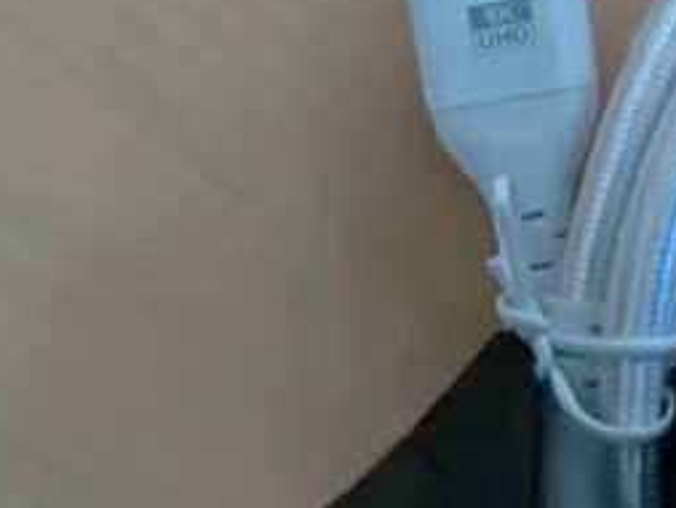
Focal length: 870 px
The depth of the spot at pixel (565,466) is 9.2 centimetres.
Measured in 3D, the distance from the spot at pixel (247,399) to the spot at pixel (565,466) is 4.2 centimetres.
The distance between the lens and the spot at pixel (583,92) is 9.3 centimetres.
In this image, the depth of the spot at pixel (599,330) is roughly 8.9 centimetres.
